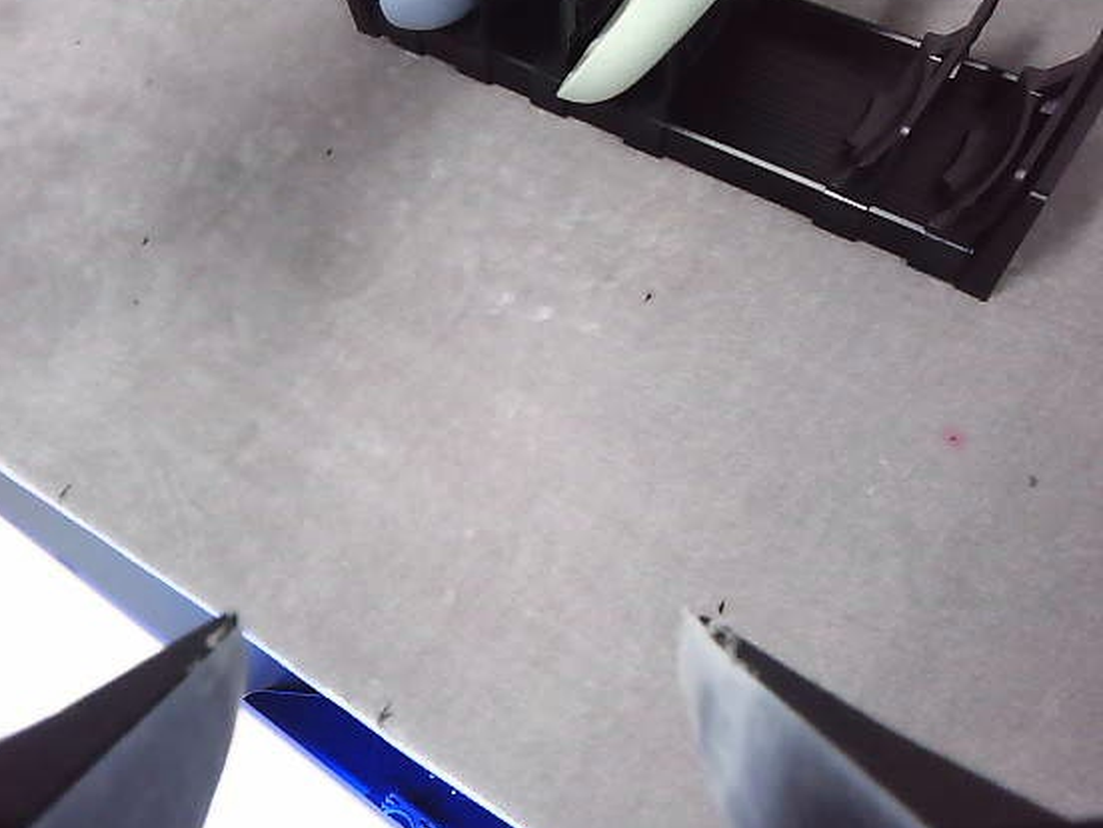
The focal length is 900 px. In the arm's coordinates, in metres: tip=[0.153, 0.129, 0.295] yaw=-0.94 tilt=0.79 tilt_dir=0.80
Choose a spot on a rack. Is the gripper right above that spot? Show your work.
Rack: pixel (826, 107)
Where the gripper would land: (578, 780)
Gap right in the image ≈ 0.141 m
Gap up in the image ≈ 0.338 m
Image right, in the arm's axes = (cos(yaw), sin(yaw)) = (cos(-0.94), sin(-0.94)) = (0.590, -0.808)
Image up, in the arm's axes = (-sin(yaw), cos(yaw)) = (0.808, 0.590)
Move = gap right * image right + gap up * image up = 0.141 * (0.590, -0.808) + 0.338 * (0.808, 0.590) = (0.356, 0.085) m
New position = tip + move = (0.153, 0.129) + (0.356, 0.085) = (0.509, 0.214) m
Distance to move = sqrt(0.356^2 + 0.085^2) = 0.366 m
Lined up (within 0.02 m)? 0.366 >= 0.02, so no
